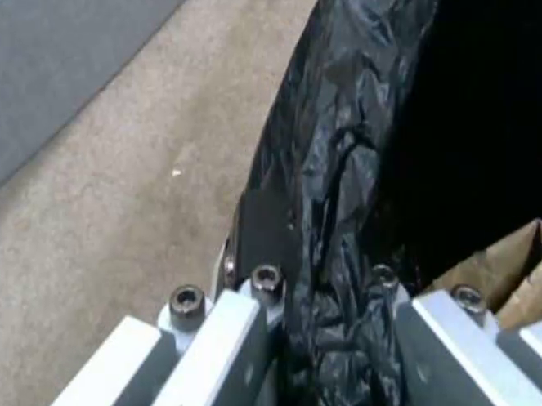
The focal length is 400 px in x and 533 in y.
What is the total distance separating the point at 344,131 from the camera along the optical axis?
0.352ft

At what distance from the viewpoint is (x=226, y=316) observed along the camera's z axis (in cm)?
8.5

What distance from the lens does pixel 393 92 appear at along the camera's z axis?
0.364 feet

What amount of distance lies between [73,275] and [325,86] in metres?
0.433

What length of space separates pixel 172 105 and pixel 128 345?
51.0 cm

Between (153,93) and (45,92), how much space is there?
0.462 ft

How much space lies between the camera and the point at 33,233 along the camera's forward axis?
1.551 ft

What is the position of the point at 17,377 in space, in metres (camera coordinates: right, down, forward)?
(-0.264, 0.137, 0.411)

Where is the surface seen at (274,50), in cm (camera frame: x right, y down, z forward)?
(0.6, -18.0, 61.8)

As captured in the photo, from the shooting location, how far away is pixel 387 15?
11.7 centimetres

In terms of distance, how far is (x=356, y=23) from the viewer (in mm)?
116

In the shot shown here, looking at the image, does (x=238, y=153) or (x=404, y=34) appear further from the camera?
(x=238, y=153)

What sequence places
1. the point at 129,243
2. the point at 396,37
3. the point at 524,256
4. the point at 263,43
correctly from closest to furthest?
the point at 396,37, the point at 524,256, the point at 129,243, the point at 263,43

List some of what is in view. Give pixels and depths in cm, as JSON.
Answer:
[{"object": "paper bag", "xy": [524, 274], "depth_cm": 22.1}]

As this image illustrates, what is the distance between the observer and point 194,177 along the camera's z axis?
1.701ft

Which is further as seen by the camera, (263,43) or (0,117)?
(263,43)

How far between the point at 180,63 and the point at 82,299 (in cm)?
29.2

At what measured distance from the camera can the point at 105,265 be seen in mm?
465
